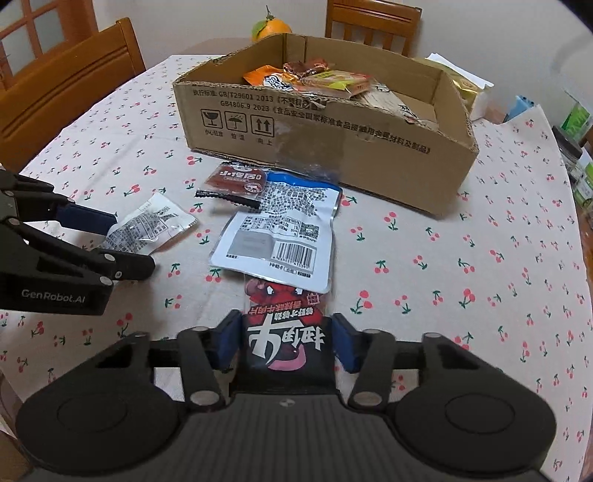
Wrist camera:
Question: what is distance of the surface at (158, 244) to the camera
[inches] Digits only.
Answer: 7.4

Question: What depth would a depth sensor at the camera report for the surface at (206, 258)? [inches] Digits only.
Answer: 7.5

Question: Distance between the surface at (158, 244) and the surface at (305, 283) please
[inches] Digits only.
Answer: 4.4

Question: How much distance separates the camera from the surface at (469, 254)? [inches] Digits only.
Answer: 7.8

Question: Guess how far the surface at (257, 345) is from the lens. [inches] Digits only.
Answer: 5.1

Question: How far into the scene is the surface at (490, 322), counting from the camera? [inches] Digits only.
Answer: 6.5

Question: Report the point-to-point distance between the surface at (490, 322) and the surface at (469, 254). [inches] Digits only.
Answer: 2.4

